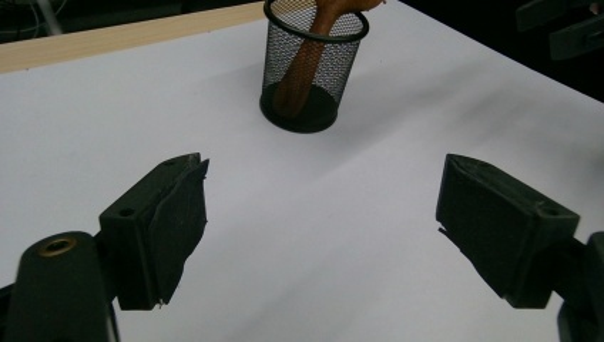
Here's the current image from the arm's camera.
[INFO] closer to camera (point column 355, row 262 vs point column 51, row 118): point column 355, row 262
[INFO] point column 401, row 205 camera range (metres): 0.266
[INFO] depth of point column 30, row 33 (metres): 1.385
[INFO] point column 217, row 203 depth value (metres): 0.238
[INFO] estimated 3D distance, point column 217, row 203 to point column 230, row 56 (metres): 0.215
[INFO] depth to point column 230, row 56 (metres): 0.375
